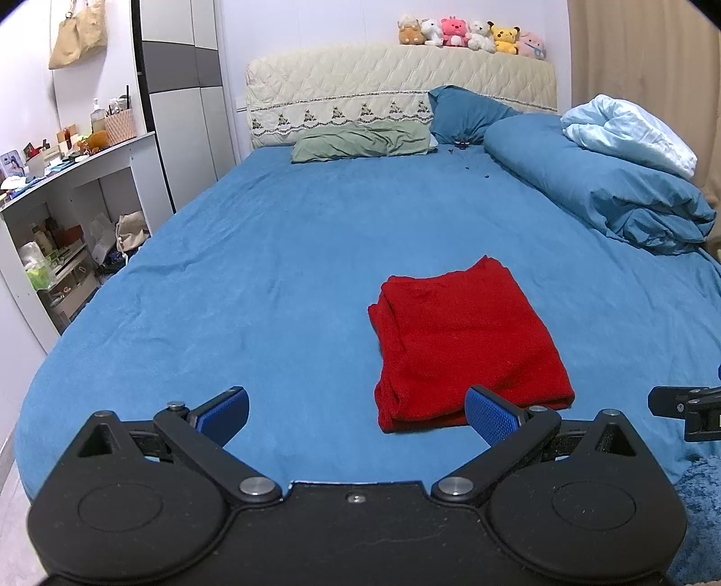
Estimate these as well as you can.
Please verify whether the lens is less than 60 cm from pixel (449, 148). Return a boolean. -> False
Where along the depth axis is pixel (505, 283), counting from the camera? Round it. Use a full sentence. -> The depth at pixel (505, 283) is 46 cm.
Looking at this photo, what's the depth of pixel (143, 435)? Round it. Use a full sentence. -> In camera coordinates, pixel (143, 435) has a depth of 8 cm.
